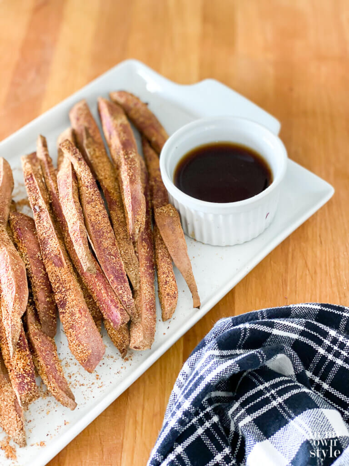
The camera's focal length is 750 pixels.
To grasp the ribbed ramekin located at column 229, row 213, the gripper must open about 7.5 cm.
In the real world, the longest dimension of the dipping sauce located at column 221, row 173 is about 5.8 cm.
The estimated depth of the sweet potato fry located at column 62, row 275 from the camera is 40.8 cm.
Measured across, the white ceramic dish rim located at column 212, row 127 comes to 7.4 cm.
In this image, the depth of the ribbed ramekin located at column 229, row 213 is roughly 42.1 cm.
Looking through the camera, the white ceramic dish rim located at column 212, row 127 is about 45.8 cm away.
